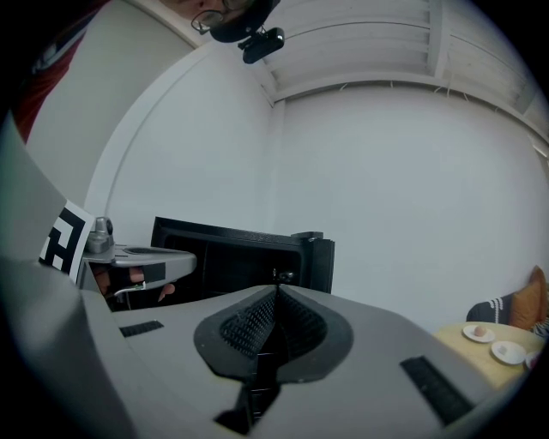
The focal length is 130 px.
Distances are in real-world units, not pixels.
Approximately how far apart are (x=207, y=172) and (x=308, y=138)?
1.054 metres

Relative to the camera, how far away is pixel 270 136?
1411 mm

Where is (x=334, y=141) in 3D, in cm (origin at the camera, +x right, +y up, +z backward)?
(56.9, 74.8, -105.3)

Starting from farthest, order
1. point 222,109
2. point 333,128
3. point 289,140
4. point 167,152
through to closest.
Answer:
point 289,140, point 333,128, point 222,109, point 167,152

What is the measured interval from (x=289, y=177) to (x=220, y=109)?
2.844 feet

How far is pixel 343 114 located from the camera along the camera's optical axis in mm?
1067

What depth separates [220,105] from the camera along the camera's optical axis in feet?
2.707

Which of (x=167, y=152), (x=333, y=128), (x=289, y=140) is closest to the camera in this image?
(x=167, y=152)

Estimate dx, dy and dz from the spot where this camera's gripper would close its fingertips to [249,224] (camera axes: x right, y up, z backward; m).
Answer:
(-0.234, 0.018, -1.081)

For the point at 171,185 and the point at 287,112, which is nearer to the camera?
the point at 171,185

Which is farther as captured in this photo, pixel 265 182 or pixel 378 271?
pixel 265 182

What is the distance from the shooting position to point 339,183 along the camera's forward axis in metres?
0.962

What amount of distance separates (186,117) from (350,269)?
58.39 inches

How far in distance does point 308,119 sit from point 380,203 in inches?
48.22

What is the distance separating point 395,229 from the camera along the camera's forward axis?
2.303ft

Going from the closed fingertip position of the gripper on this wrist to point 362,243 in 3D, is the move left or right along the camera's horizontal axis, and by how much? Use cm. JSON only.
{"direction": "right", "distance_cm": 61.6}

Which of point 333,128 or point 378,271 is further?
point 333,128

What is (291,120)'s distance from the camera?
138.5cm

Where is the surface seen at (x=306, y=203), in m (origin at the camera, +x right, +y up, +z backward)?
(0.264, 0.141, -1.055)

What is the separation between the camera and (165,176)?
539mm

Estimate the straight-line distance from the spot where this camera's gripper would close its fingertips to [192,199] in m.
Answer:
0.782

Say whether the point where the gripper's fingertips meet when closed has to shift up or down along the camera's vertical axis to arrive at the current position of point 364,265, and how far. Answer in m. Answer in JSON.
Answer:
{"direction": "down", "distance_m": 0.254}

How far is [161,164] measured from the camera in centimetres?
51.1

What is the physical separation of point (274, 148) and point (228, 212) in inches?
35.24

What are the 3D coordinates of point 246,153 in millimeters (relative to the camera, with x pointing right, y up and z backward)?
(-277, 650, -1163)

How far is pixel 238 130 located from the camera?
3.458 feet

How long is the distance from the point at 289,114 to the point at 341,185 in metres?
1.282
